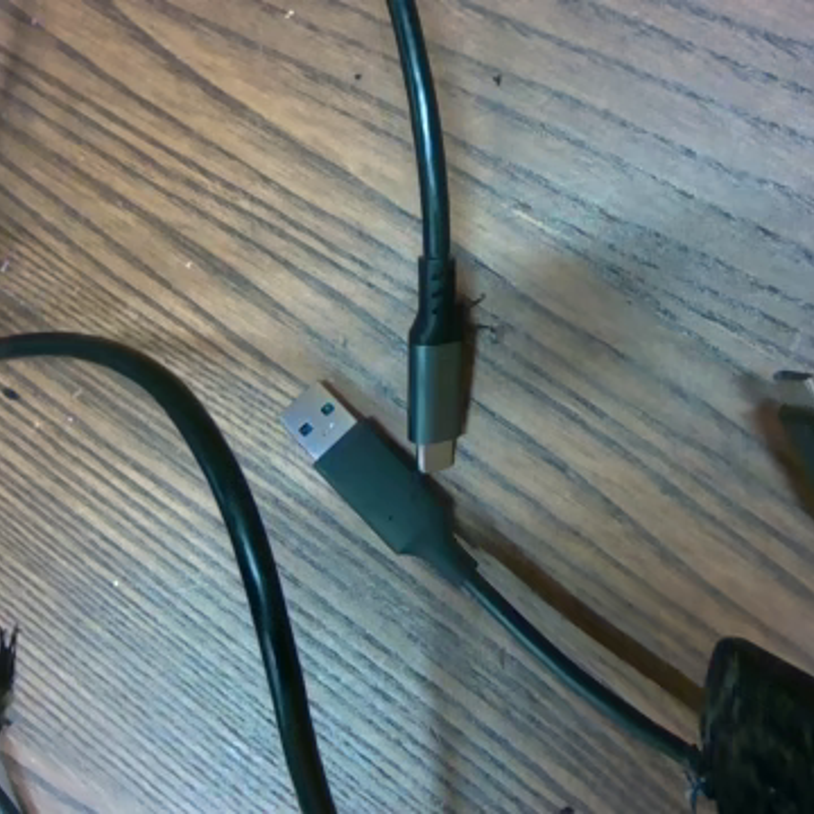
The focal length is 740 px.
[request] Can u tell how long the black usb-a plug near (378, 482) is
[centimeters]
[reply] Somewhere around 4.9 centimeters.
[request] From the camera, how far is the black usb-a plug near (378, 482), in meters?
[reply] 0.146 meters.
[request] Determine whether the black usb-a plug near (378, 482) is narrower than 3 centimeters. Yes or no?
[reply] yes
